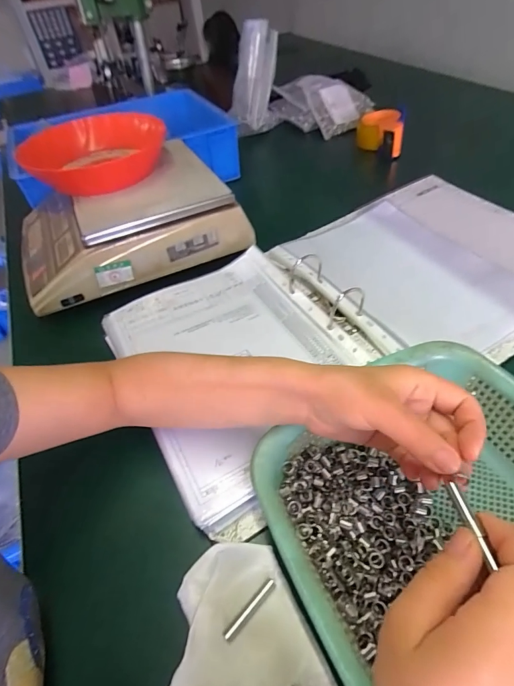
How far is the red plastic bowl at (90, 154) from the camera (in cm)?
56.8
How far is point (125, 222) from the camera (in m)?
0.57
